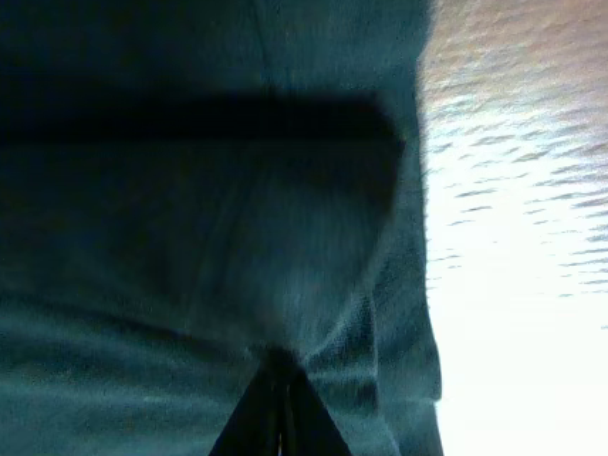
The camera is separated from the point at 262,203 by 7.6 centimetres.
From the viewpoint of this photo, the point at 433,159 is 8.6 centimetres away.
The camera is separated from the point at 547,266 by 10.1 centimetres.
